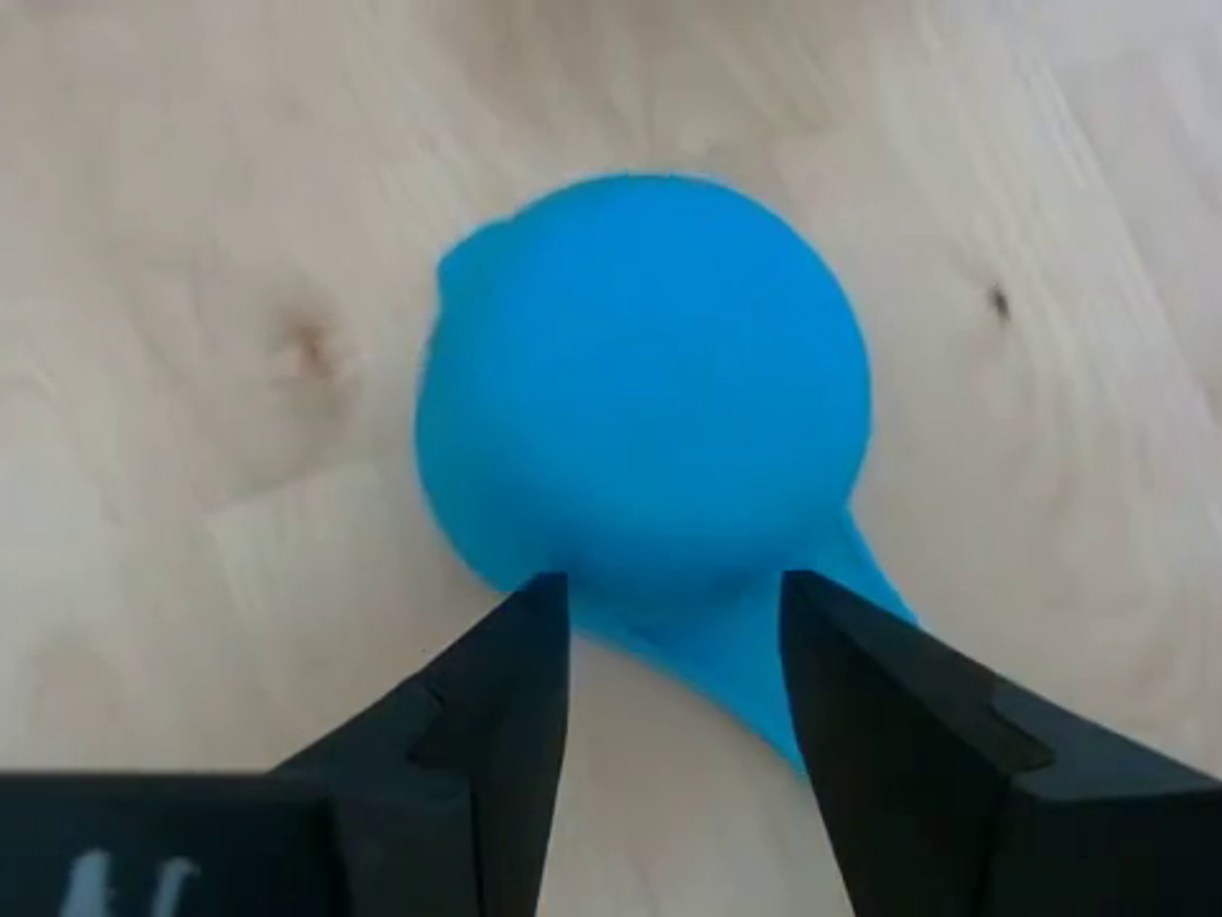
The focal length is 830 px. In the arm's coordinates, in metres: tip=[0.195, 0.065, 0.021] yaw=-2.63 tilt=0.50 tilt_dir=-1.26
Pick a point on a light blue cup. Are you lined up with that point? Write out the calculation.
Light blue cup: pixel (647, 390)
Going straight down, the gripper lands at: (672, 603)
Gap right in the picture ≈ -0.005 m
Gap up in the picture ≈ 0.027 m
Picture right, in the arm's axes = (cos(yaw), sin(yaw)) = (cos(-2.63), sin(-2.63)) = (-0.872, -0.490)
Picture up, in the arm's axes = (-sin(yaw), cos(yaw)) = (0.490, -0.872)
Move = gap right * picture right + gap up * picture up = -0.005 * (-0.872, -0.490) + 0.027 * (0.490, -0.872) = (0.018, -0.021) m
Target = tip + move = (0.195, 0.065) + (0.018, -0.021) = (0.213, 0.044) m
Distance to move = sqrt(0.018^2 + (-0.021)^2) = 0.028 m
Lined up (within 0.02 m)? 0.028 >= 0.02, so no
